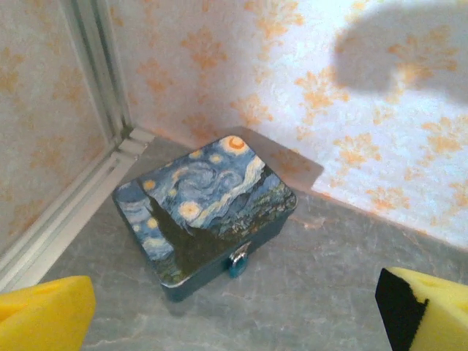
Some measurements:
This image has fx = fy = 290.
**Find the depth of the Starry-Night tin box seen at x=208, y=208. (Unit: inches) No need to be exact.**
12 in

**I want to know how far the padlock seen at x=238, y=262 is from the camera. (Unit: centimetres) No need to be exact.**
32 cm

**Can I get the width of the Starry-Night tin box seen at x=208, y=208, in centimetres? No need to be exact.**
17 cm

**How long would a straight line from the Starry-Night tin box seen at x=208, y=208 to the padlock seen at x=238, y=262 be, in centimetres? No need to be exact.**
7 cm

